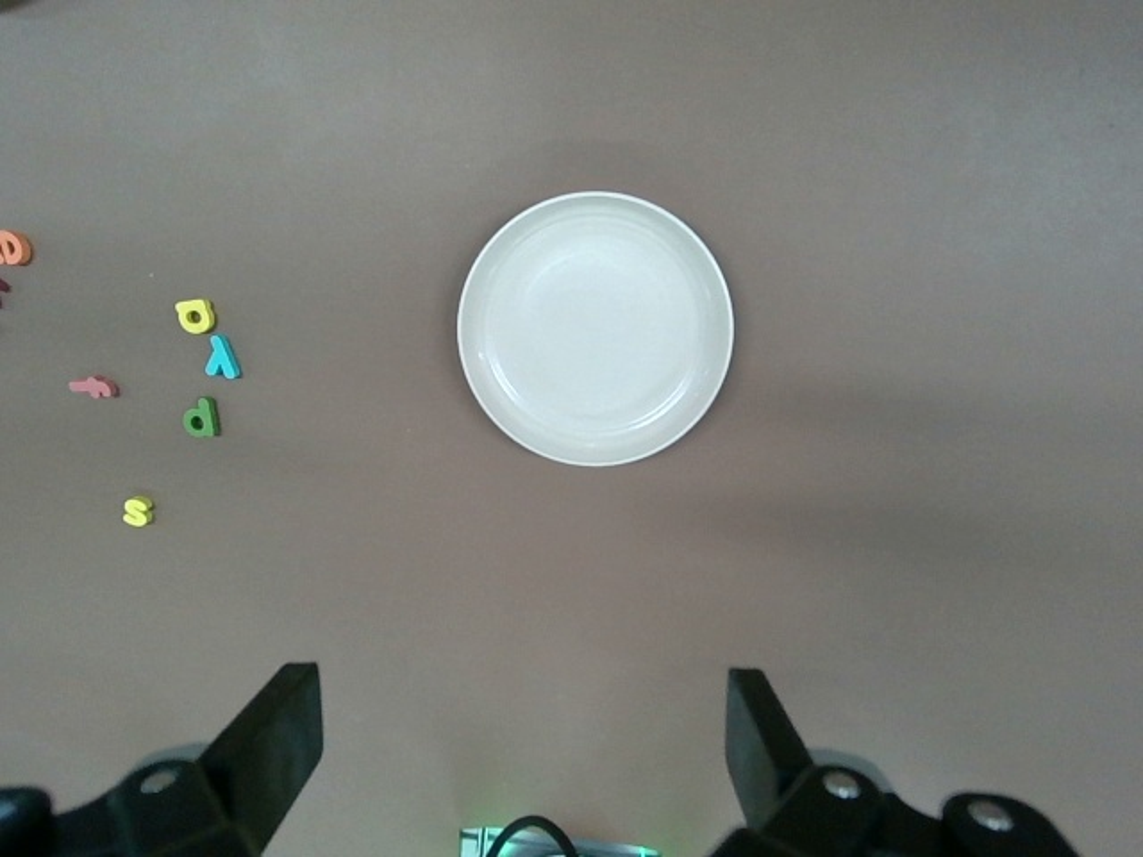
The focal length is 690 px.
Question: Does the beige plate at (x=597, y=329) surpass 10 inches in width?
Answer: No

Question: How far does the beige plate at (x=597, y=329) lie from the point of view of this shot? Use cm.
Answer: Approx. 51.8 centimeters

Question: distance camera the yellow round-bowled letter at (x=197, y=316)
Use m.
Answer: Approx. 0.537 meters

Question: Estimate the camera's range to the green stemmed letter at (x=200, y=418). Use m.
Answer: Approx. 0.553 meters

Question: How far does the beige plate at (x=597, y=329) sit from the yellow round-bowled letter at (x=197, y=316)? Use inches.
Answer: Approx. 12.3 inches

